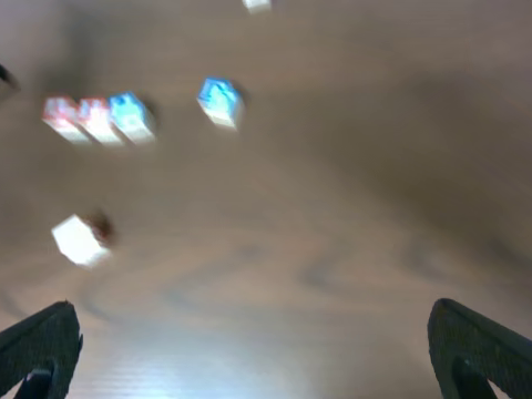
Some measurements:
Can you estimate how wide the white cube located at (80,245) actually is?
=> About 4.0cm.
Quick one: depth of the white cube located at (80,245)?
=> 36.5cm or so.
